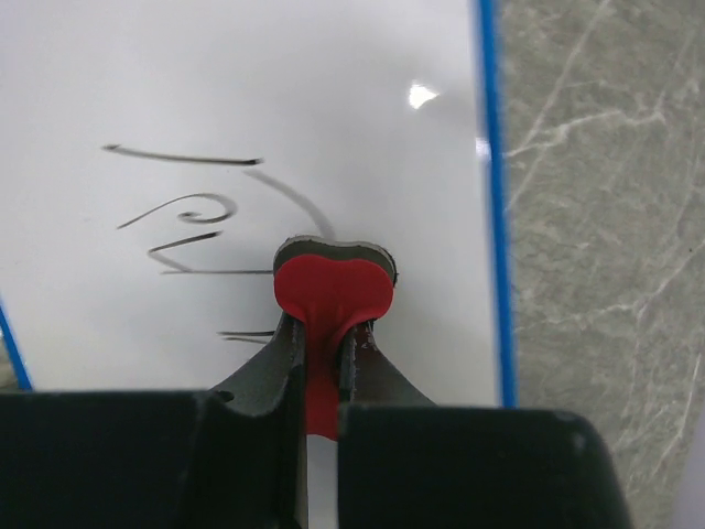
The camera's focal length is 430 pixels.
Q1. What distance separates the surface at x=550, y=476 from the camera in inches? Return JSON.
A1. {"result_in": 1.3}

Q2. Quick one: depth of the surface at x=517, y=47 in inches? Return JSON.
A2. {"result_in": 13.0}

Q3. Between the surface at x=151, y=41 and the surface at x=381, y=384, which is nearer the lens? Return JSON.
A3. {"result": "surface at x=381, y=384"}

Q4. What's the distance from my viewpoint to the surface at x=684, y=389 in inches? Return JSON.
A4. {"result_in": 19.5}

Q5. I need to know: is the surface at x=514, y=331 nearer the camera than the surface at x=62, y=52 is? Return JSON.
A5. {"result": false}

